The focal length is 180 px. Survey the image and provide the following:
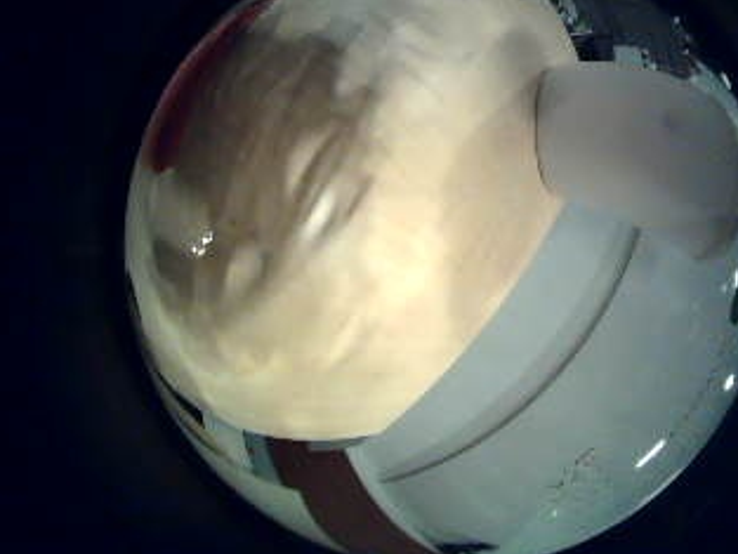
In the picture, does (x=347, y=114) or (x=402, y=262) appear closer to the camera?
(x=347, y=114)

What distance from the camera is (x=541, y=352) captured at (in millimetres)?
386

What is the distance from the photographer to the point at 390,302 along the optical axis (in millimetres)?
138

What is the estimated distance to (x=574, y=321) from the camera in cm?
30.4

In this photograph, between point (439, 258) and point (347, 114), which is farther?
point (439, 258)

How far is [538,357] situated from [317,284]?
2.262ft

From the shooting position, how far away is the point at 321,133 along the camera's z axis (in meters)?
0.07

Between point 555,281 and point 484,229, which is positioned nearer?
point 484,229

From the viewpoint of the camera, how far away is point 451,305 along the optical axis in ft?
0.53

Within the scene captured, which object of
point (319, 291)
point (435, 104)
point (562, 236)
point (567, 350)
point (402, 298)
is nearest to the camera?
point (435, 104)

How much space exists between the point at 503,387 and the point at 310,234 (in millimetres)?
757

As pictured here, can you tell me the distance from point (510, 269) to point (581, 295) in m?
0.51

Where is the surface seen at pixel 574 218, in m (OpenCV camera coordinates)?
(0.710, -0.189, 0.313)

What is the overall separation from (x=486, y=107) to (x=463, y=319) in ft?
0.68

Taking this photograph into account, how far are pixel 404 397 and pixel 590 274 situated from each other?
65.7cm

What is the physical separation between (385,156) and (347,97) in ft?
0.12

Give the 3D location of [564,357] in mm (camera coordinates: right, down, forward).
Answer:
(568, 308, 312)

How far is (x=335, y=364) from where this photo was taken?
0.16 metres

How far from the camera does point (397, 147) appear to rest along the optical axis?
0.258 feet

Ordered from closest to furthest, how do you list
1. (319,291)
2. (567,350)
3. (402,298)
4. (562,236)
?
(319,291), (402,298), (567,350), (562,236)

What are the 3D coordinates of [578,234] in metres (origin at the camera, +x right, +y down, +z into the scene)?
(0.697, -0.118, 0.300)

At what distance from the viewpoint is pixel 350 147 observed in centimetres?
7.6

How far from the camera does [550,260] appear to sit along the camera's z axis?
0.40 m
